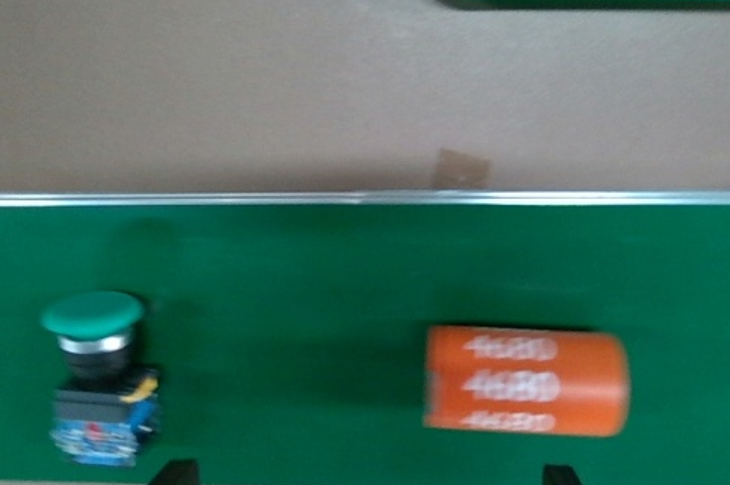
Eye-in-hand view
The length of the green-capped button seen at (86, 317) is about 4.2cm.
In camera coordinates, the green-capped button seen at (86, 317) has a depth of 25.7cm.
